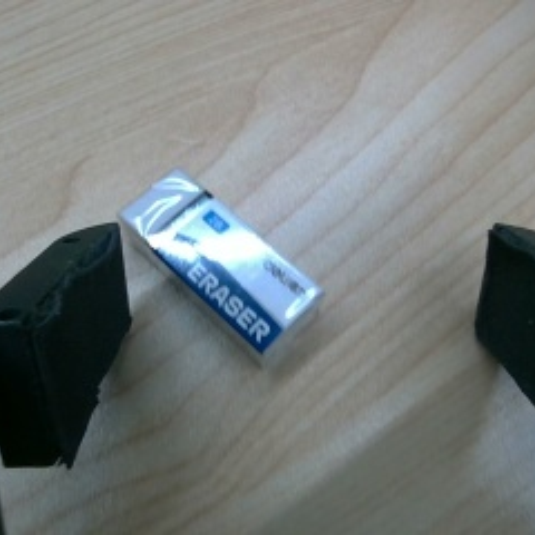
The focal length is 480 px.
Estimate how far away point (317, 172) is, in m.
0.118
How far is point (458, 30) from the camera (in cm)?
14.0
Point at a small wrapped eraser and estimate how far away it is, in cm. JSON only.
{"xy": [224, 279], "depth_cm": 9.3}
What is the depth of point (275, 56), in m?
0.134
